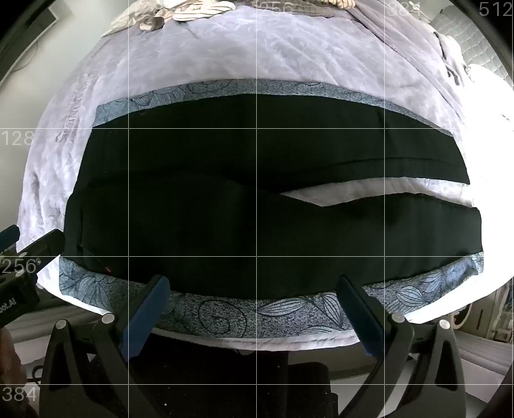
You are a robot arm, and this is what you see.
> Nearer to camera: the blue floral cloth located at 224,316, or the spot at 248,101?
The blue floral cloth located at 224,316
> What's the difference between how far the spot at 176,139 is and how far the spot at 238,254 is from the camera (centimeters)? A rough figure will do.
Approx. 5 centimetres
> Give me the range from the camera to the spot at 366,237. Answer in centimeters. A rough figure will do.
Approx. 19 centimetres
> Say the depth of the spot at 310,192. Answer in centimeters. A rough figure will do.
Approx. 23 centimetres
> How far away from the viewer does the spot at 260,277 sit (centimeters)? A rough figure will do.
Approx. 18 centimetres
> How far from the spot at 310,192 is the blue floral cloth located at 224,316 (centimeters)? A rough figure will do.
Approx. 17 centimetres
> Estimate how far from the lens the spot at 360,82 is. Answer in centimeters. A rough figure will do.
Approx. 28 centimetres
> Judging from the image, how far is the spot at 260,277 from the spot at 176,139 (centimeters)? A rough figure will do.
Approx. 20 centimetres
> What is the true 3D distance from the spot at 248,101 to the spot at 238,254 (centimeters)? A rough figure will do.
Approx. 21 centimetres
